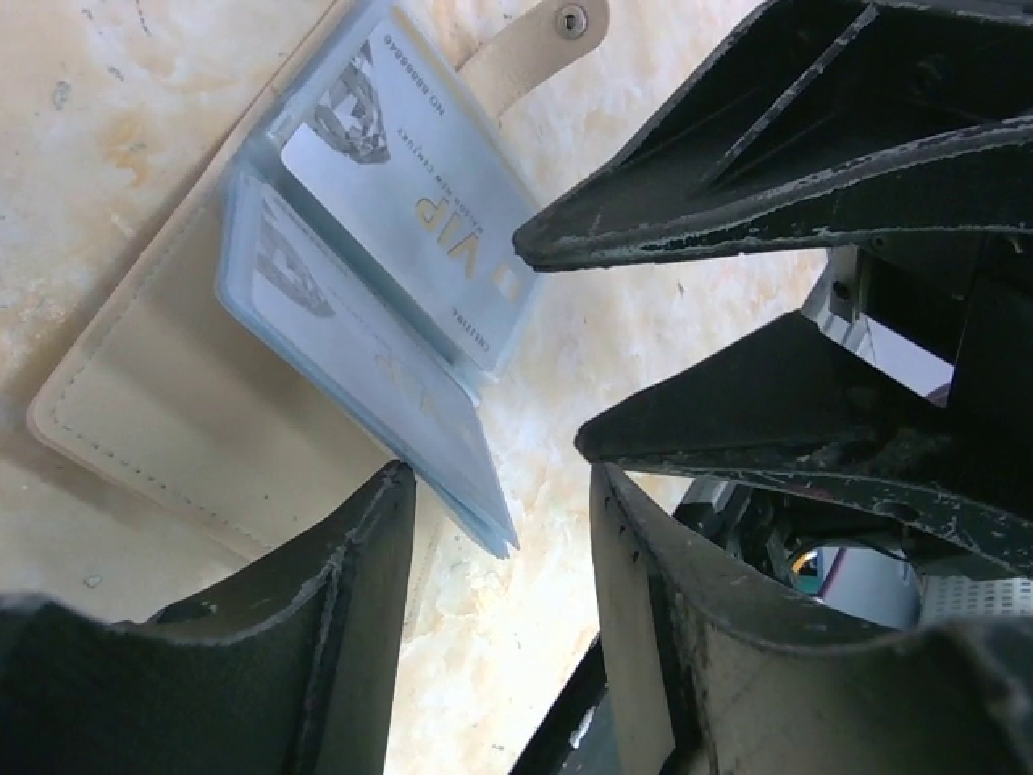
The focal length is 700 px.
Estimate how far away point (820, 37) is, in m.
0.144
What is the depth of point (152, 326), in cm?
14.7
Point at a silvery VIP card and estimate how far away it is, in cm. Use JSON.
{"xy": [391, 154], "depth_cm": 18.1}
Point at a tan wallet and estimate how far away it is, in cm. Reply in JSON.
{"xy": [173, 404], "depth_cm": 14.9}
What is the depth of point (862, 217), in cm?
11.8
